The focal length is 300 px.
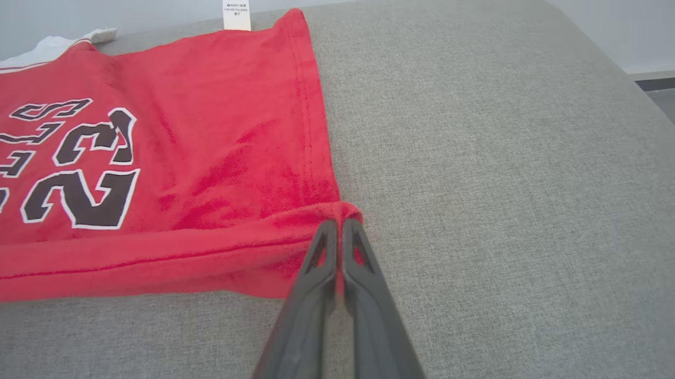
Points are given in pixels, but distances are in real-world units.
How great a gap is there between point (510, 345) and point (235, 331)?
0.475 ft

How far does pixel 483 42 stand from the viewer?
0.920 ft

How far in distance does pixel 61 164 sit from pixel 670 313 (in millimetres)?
399

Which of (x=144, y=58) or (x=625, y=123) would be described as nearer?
(x=625, y=123)

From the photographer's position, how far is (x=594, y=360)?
0.439 ft

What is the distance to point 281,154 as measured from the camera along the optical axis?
0.208 meters

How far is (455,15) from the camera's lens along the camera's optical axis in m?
0.315

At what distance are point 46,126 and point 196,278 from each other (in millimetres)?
208

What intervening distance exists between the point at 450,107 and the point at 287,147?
0.416ft

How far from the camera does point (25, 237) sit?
0.182 meters

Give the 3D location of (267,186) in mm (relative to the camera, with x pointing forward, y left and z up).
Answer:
(195, 46, 2)

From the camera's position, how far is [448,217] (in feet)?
0.581

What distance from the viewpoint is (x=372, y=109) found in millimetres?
229

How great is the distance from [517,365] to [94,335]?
0.225 m

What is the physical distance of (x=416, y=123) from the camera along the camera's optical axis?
22.0 centimetres

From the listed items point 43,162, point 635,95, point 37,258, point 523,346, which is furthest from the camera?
point 635,95

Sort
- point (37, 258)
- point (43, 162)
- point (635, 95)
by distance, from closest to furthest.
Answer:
point (37, 258), point (43, 162), point (635, 95)

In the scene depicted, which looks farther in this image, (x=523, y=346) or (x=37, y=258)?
(x=37, y=258)

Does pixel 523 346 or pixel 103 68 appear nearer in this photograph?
pixel 523 346

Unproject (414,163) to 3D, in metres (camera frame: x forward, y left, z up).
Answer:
(0.199, -0.052, 0.018)

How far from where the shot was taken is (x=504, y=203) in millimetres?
180

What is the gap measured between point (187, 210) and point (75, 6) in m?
0.493

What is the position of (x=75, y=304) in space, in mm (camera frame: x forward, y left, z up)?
(162, 150, -65)
